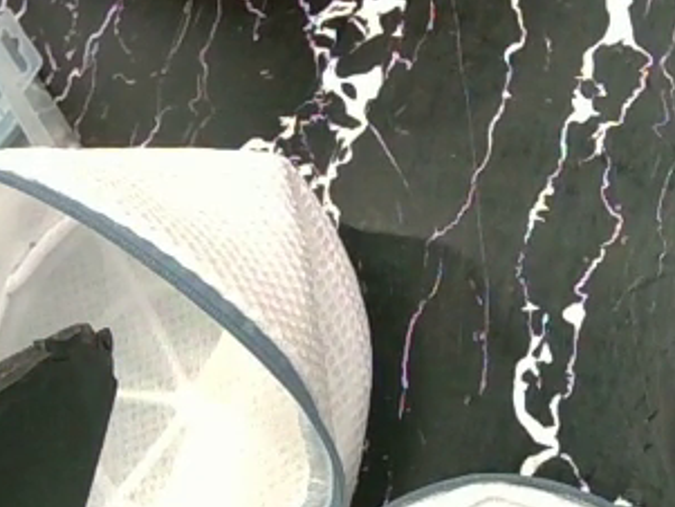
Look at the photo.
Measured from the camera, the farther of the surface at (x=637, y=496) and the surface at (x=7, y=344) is the surface at (x=7, y=344).
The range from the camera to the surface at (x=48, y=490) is 129 millimetres.
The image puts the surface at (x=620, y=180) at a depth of 304 millimetres.
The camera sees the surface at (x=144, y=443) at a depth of 305 millimetres.
